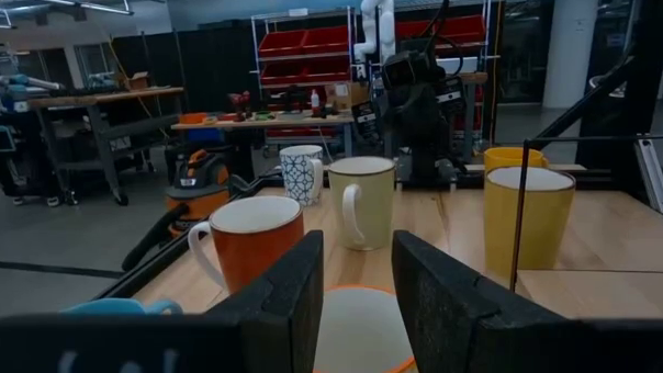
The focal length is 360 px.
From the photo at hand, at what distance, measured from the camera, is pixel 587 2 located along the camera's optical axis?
3918 mm

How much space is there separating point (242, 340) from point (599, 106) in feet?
2.769

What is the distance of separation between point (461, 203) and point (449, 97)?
204 mm

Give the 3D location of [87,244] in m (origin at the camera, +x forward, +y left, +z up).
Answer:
(2.661, 1.844, -0.434)

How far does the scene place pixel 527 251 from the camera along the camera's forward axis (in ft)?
1.257

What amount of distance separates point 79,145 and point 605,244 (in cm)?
422.6

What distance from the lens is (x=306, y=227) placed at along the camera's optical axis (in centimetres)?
60.0

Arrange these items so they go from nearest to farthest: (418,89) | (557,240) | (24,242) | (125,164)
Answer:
(557,240), (418,89), (24,242), (125,164)

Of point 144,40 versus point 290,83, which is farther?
point 144,40

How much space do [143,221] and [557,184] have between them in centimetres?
321.1

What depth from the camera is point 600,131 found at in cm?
67.8

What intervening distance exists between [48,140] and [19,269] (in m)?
1.462

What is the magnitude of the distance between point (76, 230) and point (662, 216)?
352.8 cm

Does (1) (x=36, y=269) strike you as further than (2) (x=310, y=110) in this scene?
No

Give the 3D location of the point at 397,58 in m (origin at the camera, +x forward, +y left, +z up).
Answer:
(0.573, -0.107, 0.207)

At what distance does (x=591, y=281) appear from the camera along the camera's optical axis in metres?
0.333

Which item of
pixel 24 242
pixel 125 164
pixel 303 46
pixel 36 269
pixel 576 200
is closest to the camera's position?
pixel 576 200

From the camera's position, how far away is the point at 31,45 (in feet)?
15.061

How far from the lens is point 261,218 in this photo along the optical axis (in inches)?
13.61

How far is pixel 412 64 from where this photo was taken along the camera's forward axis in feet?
1.863

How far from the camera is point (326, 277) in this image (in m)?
0.453

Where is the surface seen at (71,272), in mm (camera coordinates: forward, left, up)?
(2276, 1678, -557)

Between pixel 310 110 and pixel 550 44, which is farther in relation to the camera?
pixel 550 44
